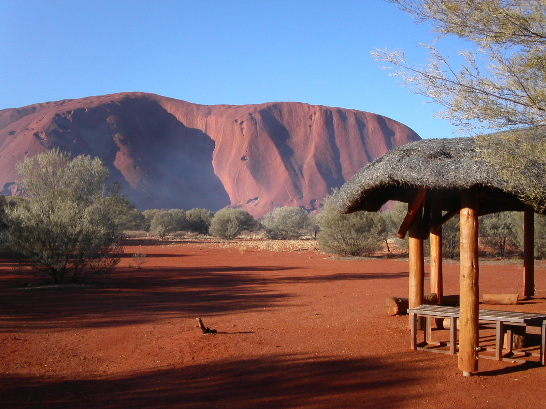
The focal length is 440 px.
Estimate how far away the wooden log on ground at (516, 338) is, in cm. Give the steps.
Endpoints: (514, 325), (514, 349)
Physical span ≈ 31.4 cm
Span in the image = 349 − 325 = 24 px
Distance from the camera = focal length × physical span / span in the image = 440 × 31.4 / 24 = 575.7 cm
